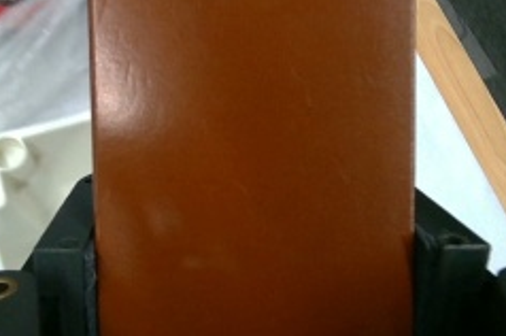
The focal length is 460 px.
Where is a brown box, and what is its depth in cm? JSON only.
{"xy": [251, 156], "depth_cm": 7.1}
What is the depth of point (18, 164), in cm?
21.7
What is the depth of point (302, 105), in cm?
7.1
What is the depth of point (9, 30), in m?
0.229
